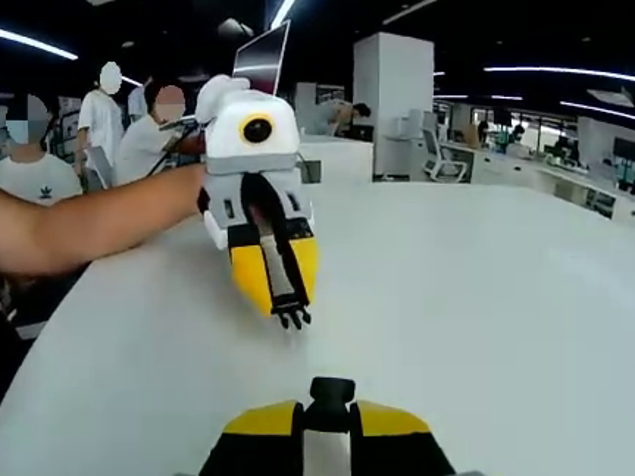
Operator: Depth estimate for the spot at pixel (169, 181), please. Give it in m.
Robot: 0.335 m
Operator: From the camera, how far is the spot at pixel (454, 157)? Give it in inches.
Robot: 129.9 in
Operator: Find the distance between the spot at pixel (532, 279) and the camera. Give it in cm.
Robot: 28.8 cm
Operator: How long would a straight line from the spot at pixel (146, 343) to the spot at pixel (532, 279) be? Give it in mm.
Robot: 380 mm
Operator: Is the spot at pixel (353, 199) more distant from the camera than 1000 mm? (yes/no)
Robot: no
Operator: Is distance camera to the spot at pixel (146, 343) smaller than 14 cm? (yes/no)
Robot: no
